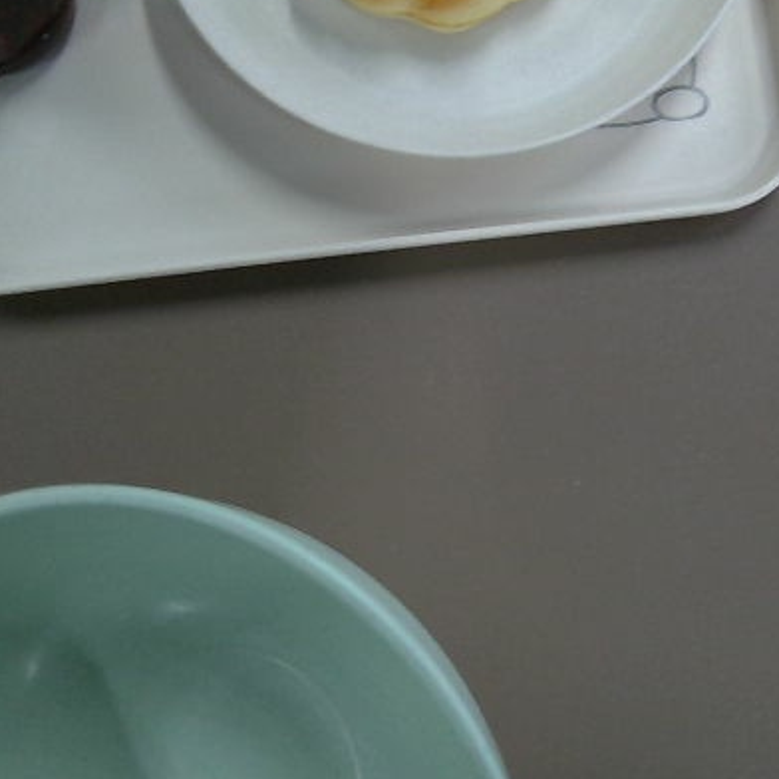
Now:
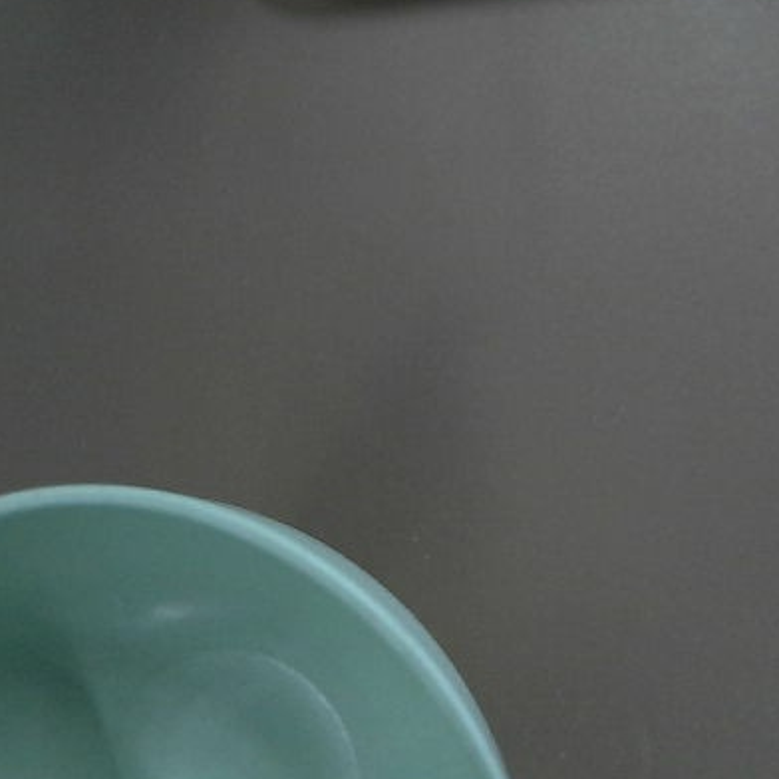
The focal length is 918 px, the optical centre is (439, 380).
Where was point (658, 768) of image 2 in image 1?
out of view
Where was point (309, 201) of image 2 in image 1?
out of view
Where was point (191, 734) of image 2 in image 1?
out of view
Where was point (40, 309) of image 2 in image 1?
out of view
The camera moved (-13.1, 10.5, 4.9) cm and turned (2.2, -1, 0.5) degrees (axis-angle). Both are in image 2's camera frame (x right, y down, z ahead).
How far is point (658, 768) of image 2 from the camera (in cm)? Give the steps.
Same point in image 1: out of view, so can't triangulate
Depth ≈ 23.4 cm
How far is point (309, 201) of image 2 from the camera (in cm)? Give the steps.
Same point in image 1: out of view, so can't triangulate
Depth ≈ 25.7 cm
